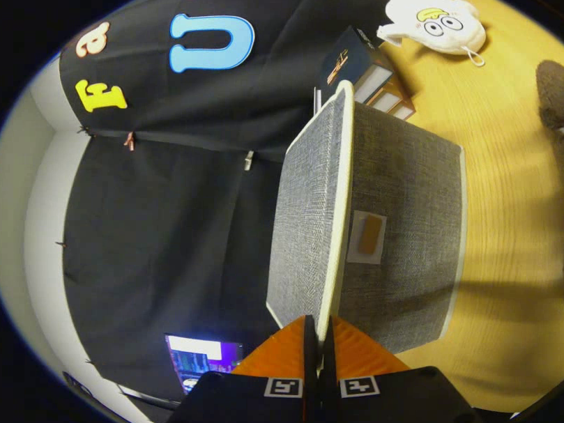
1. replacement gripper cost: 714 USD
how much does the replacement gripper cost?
The replacement gripper costs 714 USD.
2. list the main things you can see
grey fabric box, table, books, white plush toy, letters, black curtain, lit screen
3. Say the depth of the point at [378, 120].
16.4cm
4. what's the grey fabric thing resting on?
the wooden table
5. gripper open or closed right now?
closed, or nearly so
